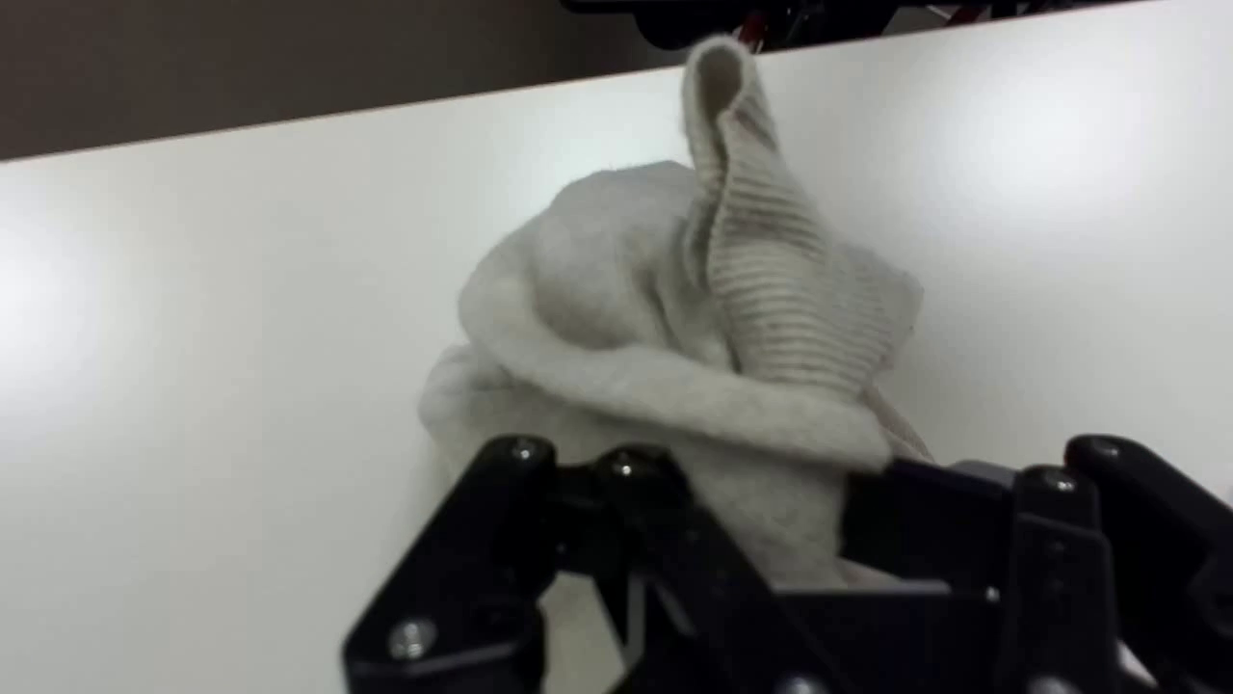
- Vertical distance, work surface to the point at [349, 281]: 0.000 m
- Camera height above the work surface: 0.415 m
